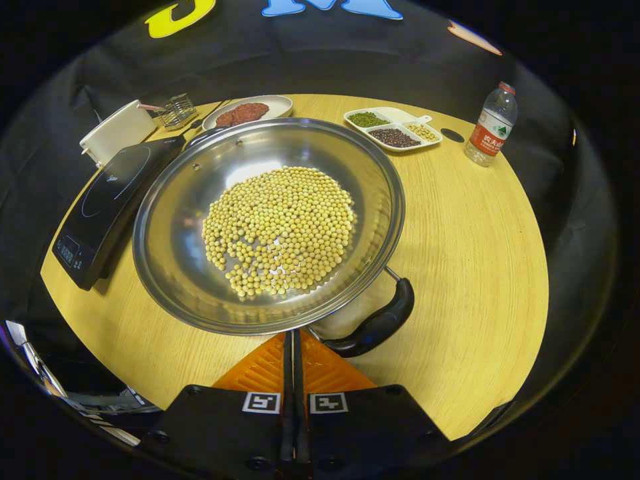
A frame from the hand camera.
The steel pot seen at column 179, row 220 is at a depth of eight inches.
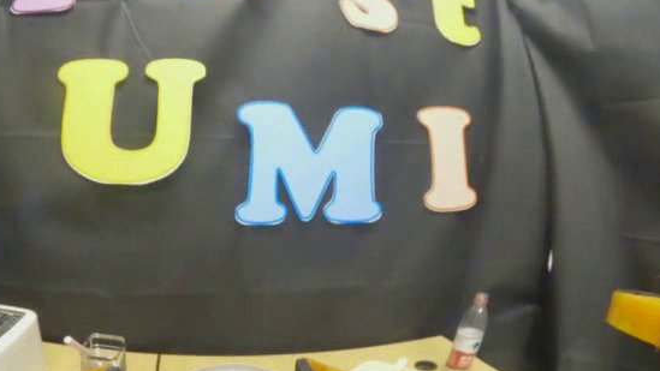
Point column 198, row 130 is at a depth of thirty-three inches.
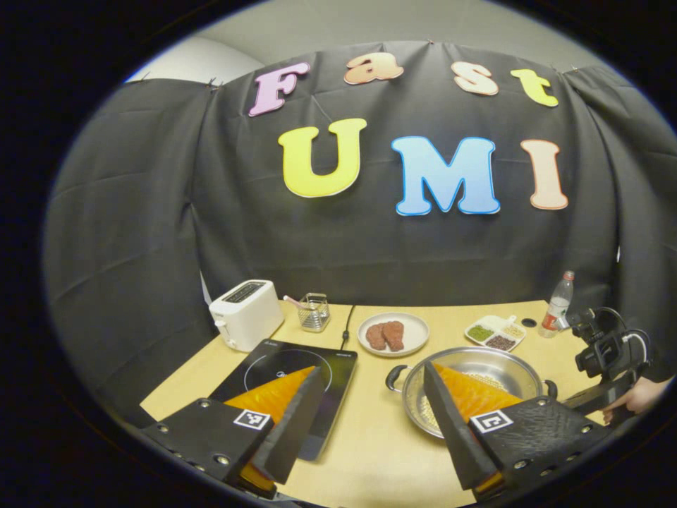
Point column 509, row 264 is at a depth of twenty-seven inches.
